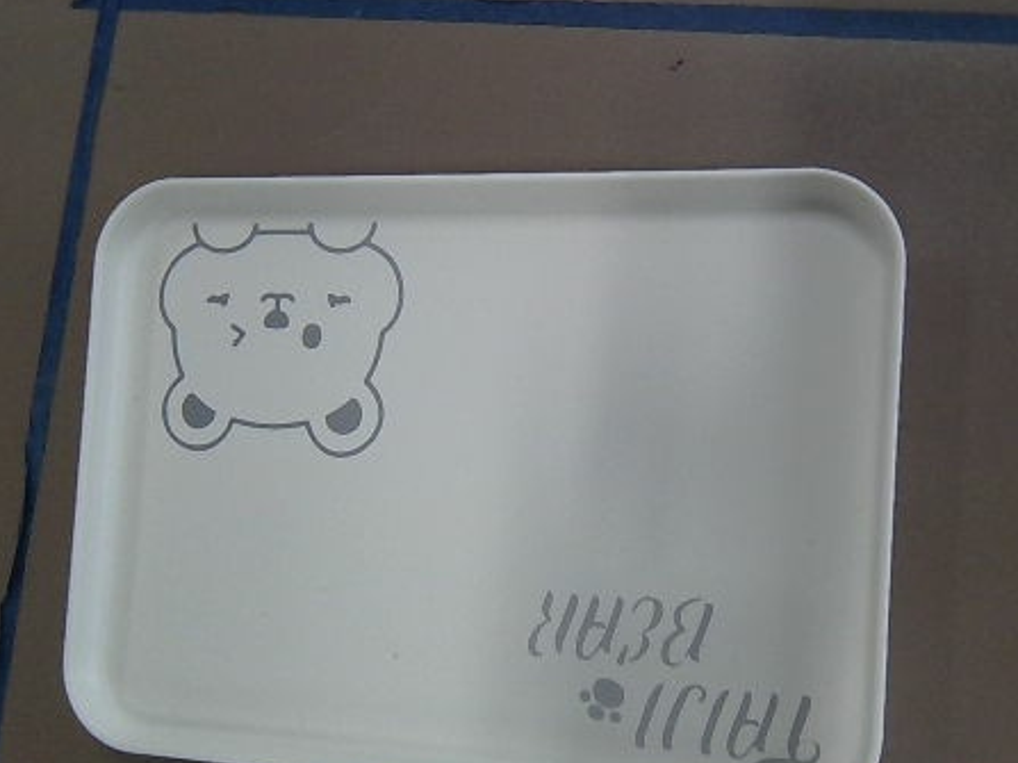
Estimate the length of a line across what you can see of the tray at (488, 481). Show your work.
True size: about 30.8 cm
Edge pixels: (81, 466), (891, 503)
Size in pixels = sqrt((891 - 81)^2 + (503 - 466)^2) = 811 px
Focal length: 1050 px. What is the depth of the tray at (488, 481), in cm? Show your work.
Distance from the camera = focal length * true size / size in pixels = 1050 * 30.8 / 811 = 39.9 cm
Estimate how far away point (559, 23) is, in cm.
39.2
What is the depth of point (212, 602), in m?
0.407
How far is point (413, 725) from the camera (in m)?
0.388
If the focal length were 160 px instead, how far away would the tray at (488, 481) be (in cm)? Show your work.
Distance from the camera = focal length * true size / size in pixels = 160 * 30.8 / 811 = 6.1 cm
